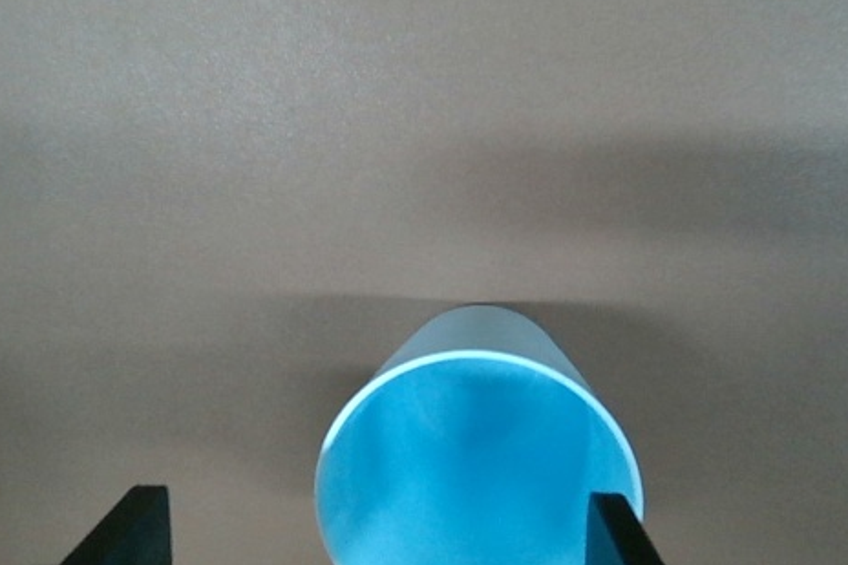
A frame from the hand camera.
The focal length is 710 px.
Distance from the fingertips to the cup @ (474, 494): 2.9 in.
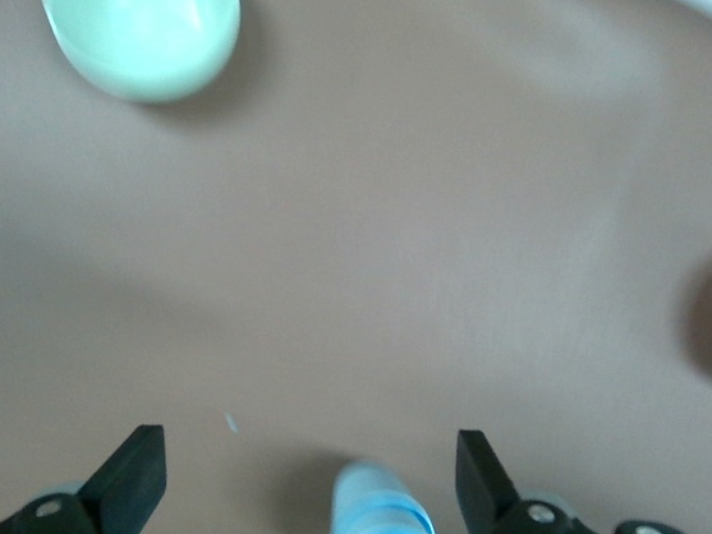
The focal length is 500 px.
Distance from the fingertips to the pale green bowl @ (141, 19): 15.1 in.
